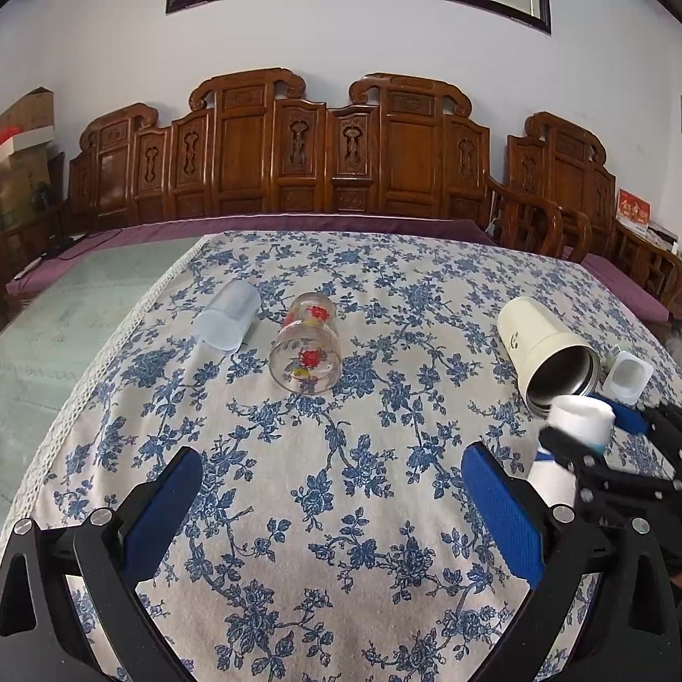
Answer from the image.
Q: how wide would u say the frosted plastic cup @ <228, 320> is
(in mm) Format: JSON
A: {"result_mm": 54}
